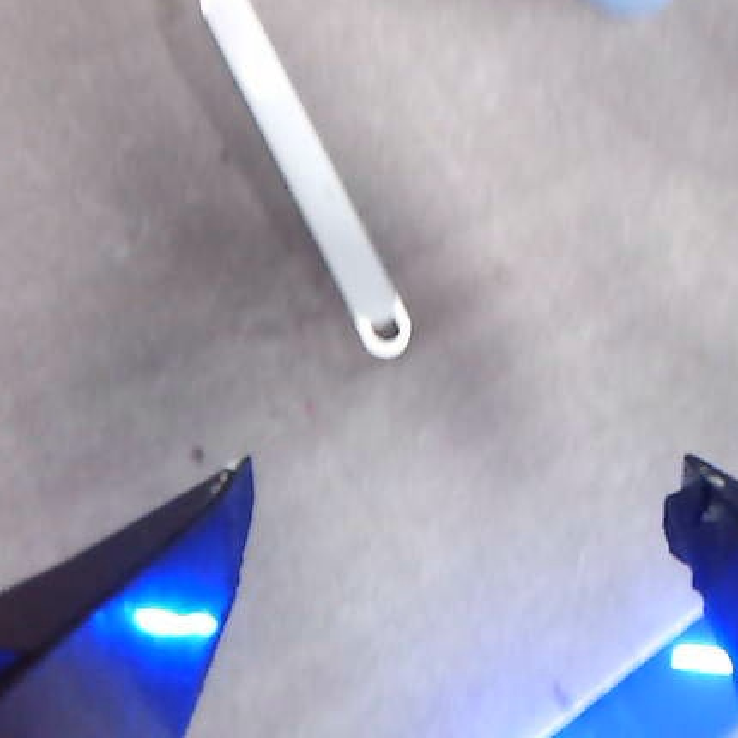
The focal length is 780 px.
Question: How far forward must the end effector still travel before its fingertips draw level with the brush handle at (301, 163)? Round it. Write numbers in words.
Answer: twenty-one centimetres

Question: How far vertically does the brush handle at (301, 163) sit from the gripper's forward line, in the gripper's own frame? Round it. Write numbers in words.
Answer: up: two centimetres

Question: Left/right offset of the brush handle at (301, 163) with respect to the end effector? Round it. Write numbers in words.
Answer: left: seven centimetres

